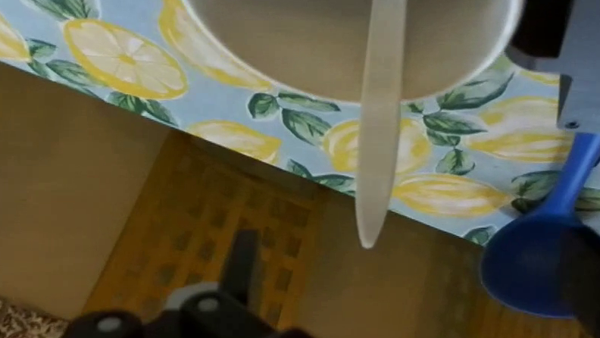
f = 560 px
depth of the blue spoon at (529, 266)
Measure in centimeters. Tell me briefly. I'd say 39 centimetres.
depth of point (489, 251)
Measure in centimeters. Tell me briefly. That's 40 centimetres.
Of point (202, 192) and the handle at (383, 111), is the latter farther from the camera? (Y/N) N
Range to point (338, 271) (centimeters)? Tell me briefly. About 126 centimetres from the camera.
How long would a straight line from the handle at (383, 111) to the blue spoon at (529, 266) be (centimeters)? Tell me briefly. About 32 centimetres, straight-line.
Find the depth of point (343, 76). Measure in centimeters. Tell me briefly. Its depth is about 17 centimetres.
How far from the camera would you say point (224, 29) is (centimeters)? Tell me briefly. About 16 centimetres from the camera.
